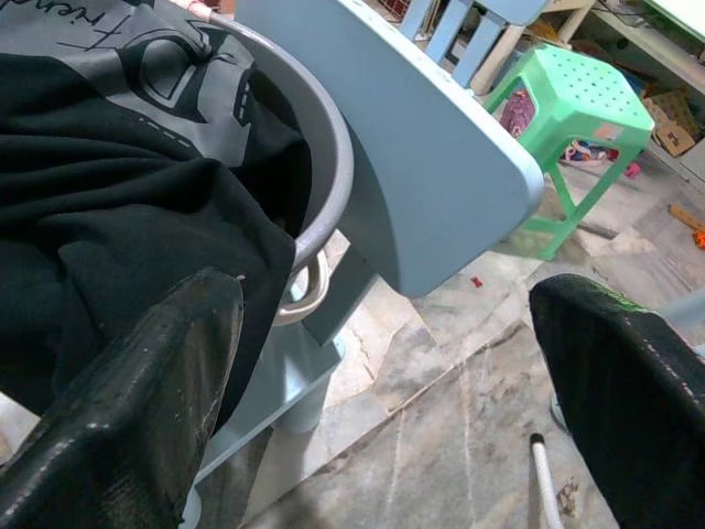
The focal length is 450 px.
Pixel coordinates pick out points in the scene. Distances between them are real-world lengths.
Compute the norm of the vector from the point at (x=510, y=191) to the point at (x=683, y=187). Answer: 1484 mm
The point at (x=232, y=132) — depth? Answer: 305 mm
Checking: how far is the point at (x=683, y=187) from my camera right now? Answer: 1427 mm
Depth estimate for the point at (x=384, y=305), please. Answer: 916 mm
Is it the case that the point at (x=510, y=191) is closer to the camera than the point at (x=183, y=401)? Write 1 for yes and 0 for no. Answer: 0
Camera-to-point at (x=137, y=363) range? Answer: 61 mm
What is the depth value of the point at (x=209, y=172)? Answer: 275 mm
